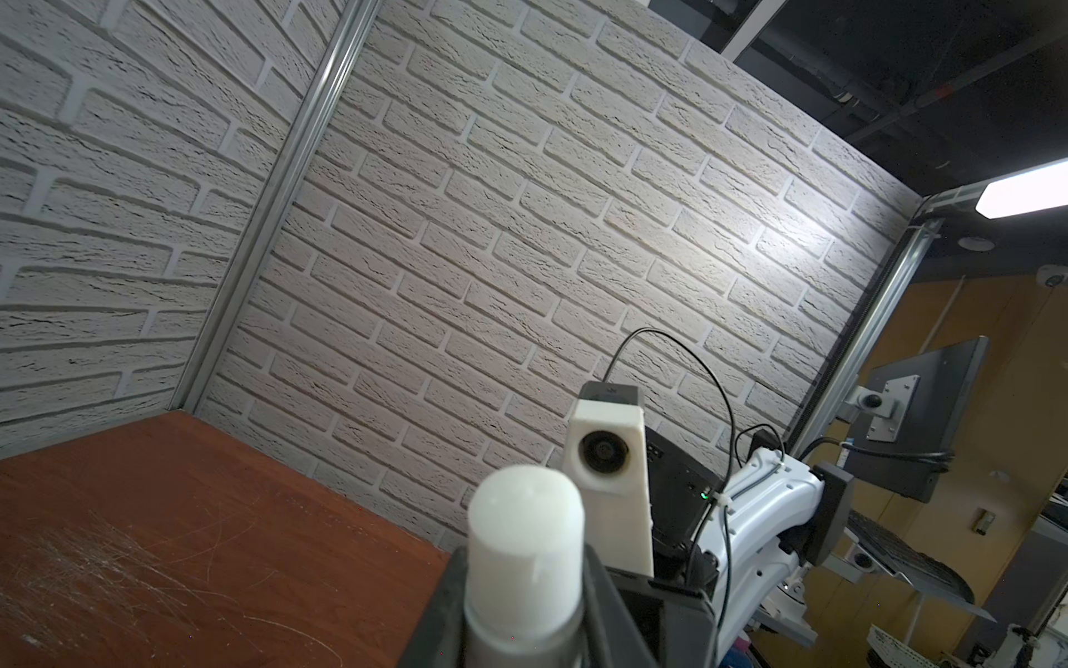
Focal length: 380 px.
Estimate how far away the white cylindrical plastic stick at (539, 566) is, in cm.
7.3
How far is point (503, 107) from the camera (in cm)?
64.5
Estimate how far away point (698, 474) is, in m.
0.235
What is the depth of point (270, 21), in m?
0.507
